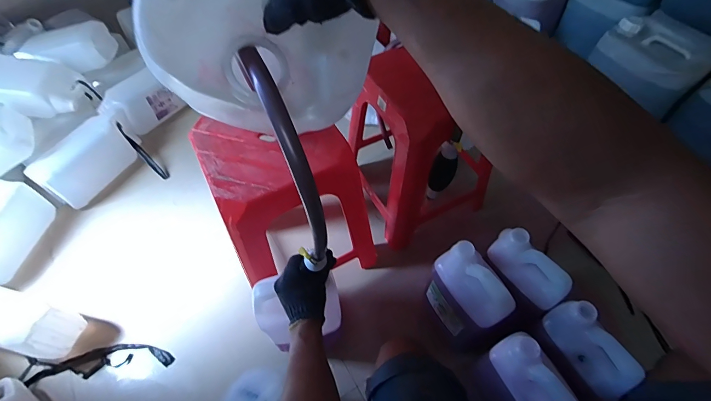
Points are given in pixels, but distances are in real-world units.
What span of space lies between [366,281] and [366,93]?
529mm

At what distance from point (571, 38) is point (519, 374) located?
1316 millimetres

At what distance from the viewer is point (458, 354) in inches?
34.23

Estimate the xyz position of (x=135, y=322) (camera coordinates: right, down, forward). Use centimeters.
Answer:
(-60.0, 33.2, 97.0)

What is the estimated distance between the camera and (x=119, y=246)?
1078 mm

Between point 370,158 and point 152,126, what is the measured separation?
87.9cm

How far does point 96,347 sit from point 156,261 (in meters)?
0.259

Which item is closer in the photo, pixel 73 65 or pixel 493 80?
pixel 493 80

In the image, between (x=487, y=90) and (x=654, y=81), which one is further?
(x=654, y=81)

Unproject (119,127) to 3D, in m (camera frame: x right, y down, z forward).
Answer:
(-0.857, -0.264, 1.292)

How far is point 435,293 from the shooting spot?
845mm

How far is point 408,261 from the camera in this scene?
1061mm

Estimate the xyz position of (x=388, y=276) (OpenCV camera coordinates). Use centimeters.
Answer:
(9.9, 22.5, 103.8)

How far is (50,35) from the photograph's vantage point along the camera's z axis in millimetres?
1288

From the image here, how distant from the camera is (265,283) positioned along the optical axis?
0.711 m

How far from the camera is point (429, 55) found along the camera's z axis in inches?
10.13

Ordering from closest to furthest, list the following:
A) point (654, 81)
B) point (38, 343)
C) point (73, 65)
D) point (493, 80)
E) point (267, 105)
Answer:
point (493, 80)
point (267, 105)
point (38, 343)
point (654, 81)
point (73, 65)

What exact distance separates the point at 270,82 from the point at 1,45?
5.292 feet

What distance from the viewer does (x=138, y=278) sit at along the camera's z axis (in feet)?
3.386

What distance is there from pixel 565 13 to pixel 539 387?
1386mm

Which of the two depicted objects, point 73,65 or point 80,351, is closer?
point 80,351

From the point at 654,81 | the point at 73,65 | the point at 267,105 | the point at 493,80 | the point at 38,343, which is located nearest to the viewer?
the point at 493,80

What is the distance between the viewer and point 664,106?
997mm
